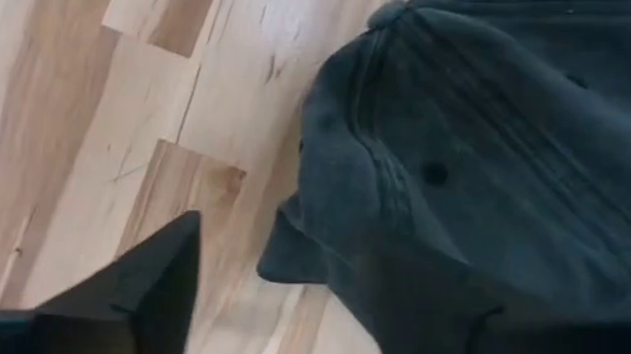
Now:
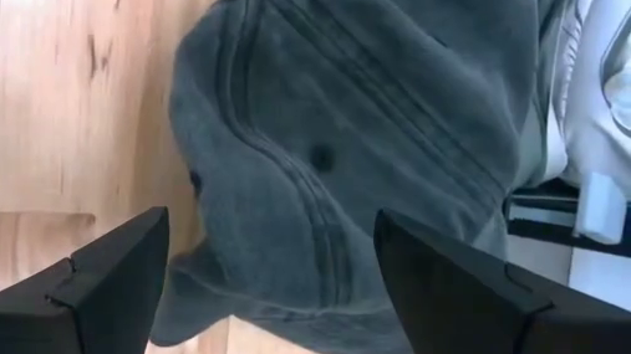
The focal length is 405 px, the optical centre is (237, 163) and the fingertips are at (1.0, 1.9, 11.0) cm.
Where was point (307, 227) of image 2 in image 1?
[375, 202]
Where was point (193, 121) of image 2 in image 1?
[317, 111]
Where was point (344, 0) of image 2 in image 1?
[466, 38]
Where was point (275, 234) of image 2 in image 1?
[347, 196]
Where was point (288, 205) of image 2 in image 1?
[367, 183]
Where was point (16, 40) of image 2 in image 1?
[227, 52]
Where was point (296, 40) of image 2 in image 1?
[421, 68]
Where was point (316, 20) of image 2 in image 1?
[440, 53]
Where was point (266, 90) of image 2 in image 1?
[392, 105]
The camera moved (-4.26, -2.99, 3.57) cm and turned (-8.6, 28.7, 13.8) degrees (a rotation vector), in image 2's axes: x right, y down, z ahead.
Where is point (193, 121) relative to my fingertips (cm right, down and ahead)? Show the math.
Match in image 1: (317, 111)
Lens distortion: small
Without the rotation = (317, 111) rotated by (8.6, -28.7, -13.8) degrees = (86, 50)
Disparity in x = 86 - 193 = -107 px
Pixels from centre = 86 - 237 = -151 px
Depth = (focal length * move right - pixels from centre * move ahead) / disparity = (405 * (-4.26) - (-151) * 3.57) / (-107) = (-1725.3 - (-539.07)) / (-107) = -1186.23 / (-107) = 11.1 cm
Right of the camera = (x - centre x) * depth / focal length = (193 - 237) * 11.1 / 405 = -1.2 cm
Down from the camera = (y - centre y) * depth / focal length = (121 - 163) * 11.1 / 405 = -1.2 cm
Offset = (right, down, depth) - fingertips = (-1.2, -1.2, 11.1) - (1.0, 1.9, 11.0) = (-2.2, -3.1, 0.1) cm
Would closing now pinch that exact spot? no
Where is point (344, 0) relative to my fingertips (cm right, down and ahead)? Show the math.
Match in image 1: (466, 38)
Lens distortion: small
Without the rotation = (466, 38) rotated by (8.6, -28.7, -13.8) degrees = (210, -39)
Disparity in x = 210 - 344 = -134 px
Pixels from centre = 210 - 237 = -27 px
Depth = (focal length * move right - pixels from centre * move ahead) / disparity = (405 * (-4.26) - (-27) * 3.57) / (-134) = (-1725.3 - (-96.39)) / (-134) = -1628.91 / (-134) = 12.2 cm
Right of the camera = (x - centre x) * depth / focal length = (344 - 237) * 12.2 / 405 = 3.2 cm
Down from the camera = (y - centre y) * depth / focal length = (0 - 163) * 12.2 / 405 = -4.9 cm
Offset = (right, down, depth) - fingertips = (3.2, -4.9, 12.2) - (1.0, 1.9, 11.0) = (2.2, -6.8, 1.2) cm
Would closing now pinch that exact spot? no
